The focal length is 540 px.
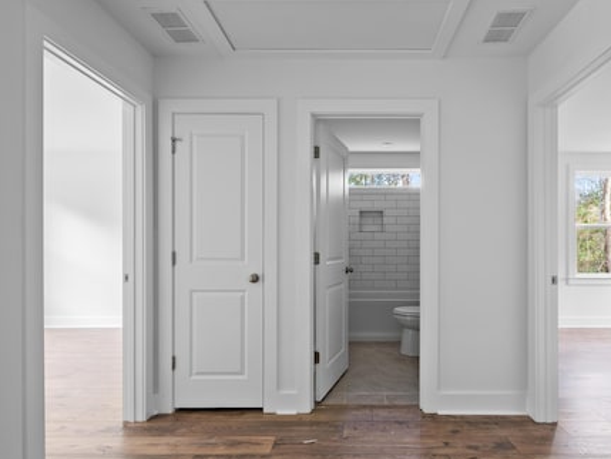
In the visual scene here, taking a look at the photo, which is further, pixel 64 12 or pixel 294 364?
pixel 294 364

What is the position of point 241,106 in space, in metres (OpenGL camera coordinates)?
(-0.40, 0.77, -3.49)

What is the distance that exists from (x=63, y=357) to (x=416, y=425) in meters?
3.61

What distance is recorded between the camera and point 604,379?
13.1 ft

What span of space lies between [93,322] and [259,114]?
4.65 m

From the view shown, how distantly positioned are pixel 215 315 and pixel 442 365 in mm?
1470

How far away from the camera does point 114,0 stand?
2.80 meters

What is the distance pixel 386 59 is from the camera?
340 cm

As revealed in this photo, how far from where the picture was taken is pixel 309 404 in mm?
3413

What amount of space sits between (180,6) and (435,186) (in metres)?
1.75

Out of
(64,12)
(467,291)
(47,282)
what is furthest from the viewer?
(47,282)

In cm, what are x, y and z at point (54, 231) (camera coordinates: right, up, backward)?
(-315, -3, -718)

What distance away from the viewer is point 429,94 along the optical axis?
3.41 meters

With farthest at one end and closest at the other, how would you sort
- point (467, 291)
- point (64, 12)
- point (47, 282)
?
point (47, 282)
point (467, 291)
point (64, 12)

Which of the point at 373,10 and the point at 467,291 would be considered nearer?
the point at 373,10

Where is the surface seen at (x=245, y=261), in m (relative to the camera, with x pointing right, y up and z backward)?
(-0.37, -0.21, -3.49)

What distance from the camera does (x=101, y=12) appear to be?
2.88 metres

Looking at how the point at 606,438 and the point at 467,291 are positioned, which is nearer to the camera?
the point at 606,438

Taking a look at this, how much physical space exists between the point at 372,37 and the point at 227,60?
0.97 metres

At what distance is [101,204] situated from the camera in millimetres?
7180

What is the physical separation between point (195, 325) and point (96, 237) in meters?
4.17

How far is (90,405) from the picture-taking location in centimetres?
366

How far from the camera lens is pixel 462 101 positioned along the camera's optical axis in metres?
3.38
